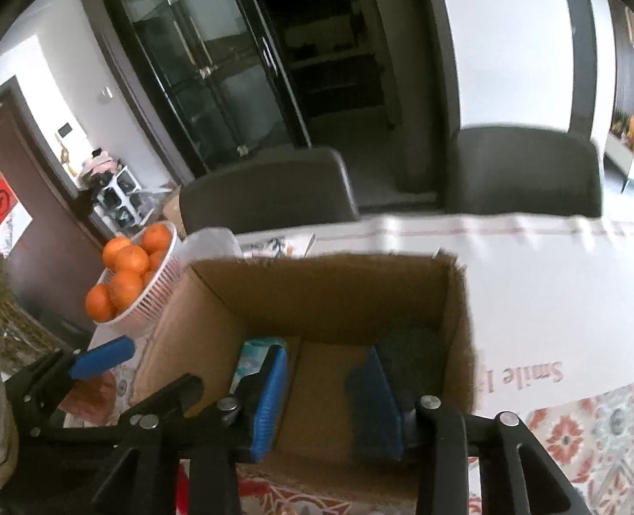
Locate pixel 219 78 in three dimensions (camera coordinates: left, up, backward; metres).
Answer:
(0.494, 0.912, -1.086)

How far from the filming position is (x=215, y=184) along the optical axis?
491mm

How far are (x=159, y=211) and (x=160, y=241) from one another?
116.8 cm

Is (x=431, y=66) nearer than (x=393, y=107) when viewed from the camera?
Yes

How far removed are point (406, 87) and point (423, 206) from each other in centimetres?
69.0

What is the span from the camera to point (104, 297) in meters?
0.365

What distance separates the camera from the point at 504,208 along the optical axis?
390 mm

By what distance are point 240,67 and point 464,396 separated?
1.430 m

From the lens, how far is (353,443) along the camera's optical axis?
0.218 metres

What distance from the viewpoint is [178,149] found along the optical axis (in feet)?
4.636

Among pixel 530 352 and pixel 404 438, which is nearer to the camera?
pixel 404 438

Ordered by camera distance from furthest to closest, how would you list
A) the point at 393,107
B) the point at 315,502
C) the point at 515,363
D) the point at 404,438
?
the point at 393,107, the point at 515,363, the point at 315,502, the point at 404,438

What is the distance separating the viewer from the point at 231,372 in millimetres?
285

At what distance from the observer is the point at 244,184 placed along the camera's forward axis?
47.5 cm

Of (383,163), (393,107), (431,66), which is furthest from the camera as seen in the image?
(383,163)

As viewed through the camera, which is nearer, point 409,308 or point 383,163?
point 409,308

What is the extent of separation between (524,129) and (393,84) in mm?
1002

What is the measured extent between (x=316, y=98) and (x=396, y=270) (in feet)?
10.115

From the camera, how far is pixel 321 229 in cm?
45.0

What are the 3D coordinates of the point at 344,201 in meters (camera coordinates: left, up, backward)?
(-0.045, 0.092, -0.437)

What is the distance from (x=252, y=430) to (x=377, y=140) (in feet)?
8.014

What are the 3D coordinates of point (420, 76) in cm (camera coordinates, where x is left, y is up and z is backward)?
(-48.7, 90.1, -104.0)

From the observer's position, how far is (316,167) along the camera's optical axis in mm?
425
